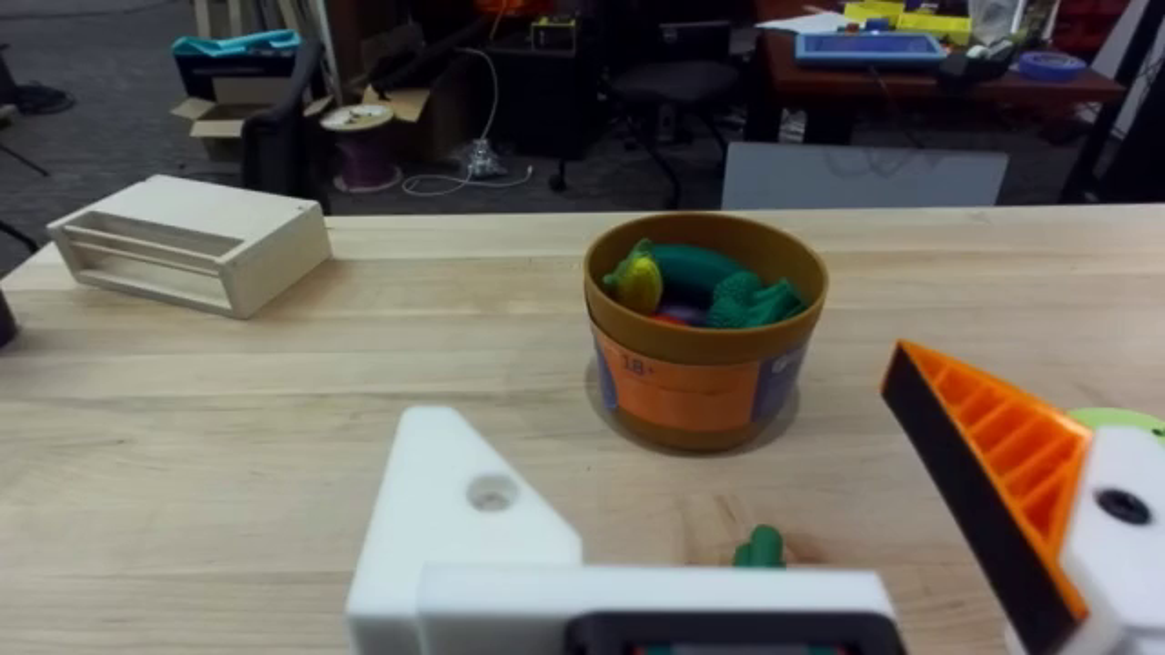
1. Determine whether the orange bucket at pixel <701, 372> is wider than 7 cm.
Yes.
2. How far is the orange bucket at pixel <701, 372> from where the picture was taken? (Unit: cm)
35.0 cm.
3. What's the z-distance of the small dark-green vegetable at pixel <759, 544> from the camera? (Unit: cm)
31.6 cm.
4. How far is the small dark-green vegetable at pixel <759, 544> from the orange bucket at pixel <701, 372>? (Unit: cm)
9.0 cm.
